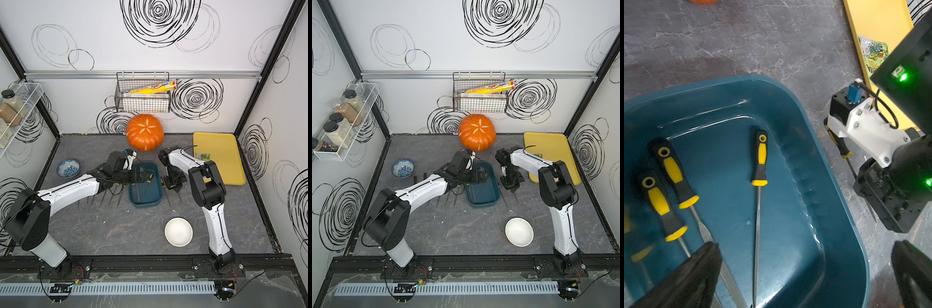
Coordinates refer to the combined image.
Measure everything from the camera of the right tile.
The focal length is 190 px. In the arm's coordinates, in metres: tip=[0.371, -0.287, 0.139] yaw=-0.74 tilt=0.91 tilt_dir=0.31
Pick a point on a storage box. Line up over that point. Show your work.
Storage box: pixel (824, 211)
Spot straight below the gripper: (741, 225)
Error right in the image ≈ 0.083 m
Error up in the image ≈ 0.012 m
Image right, in the arm's axes = (cos(yaw), sin(yaw)) = (cos(-0.74), sin(-0.74)) = (0.738, -0.674)
Image up, in the arm's axes = (-sin(yaw), cos(yaw)) = (0.674, 0.738)
Move = error right × image right + error up × image up = 0.083 × (0.738, -0.674) + 0.012 × (0.674, 0.738) = (0.069, -0.047) m
New position = tip + move = (0.371, -0.287) + (0.069, -0.047) = (0.440, -0.334) m
Distance to move = √(0.069² + (-0.047)²) = 0.083 m
Lined up before the move (within 0.02 m)? 0.083 ≥ 0.02, so no
